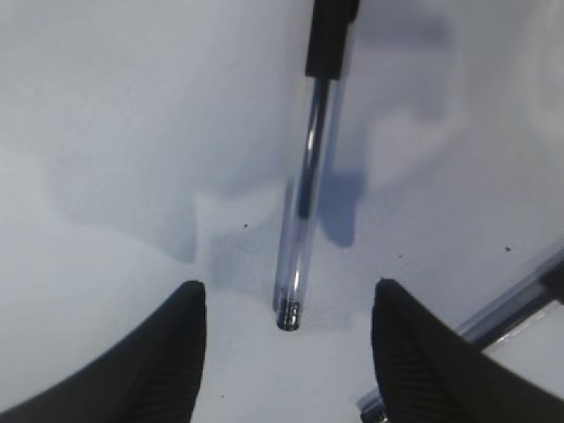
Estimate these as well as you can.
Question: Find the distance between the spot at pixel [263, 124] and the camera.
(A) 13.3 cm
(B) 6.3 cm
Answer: (A)

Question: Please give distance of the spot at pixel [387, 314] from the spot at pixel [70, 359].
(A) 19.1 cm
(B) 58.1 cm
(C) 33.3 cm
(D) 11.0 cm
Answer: (D)

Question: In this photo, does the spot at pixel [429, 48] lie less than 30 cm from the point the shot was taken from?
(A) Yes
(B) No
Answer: (A)

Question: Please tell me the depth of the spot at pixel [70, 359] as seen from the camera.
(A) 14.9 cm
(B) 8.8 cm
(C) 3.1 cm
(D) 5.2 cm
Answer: (A)

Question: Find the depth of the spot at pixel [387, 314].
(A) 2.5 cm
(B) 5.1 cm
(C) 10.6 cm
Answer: (C)

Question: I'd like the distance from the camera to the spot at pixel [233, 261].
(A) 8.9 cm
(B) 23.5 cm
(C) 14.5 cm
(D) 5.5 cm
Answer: (C)

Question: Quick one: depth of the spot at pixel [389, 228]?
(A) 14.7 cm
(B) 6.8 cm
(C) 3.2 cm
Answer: (A)

